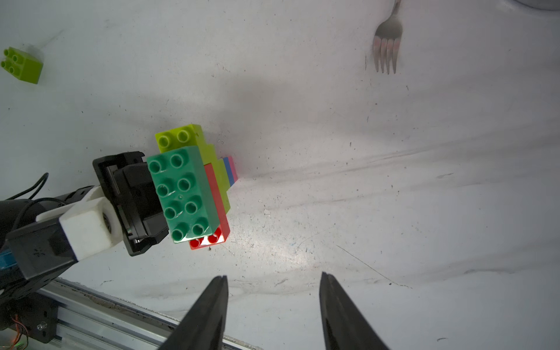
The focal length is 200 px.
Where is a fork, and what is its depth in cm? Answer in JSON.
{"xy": [389, 29], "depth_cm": 21.4}
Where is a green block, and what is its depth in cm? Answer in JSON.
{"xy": [178, 171], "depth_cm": 14.4}
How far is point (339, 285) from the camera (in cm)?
8.4
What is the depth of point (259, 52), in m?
0.241
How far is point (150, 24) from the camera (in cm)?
25.9
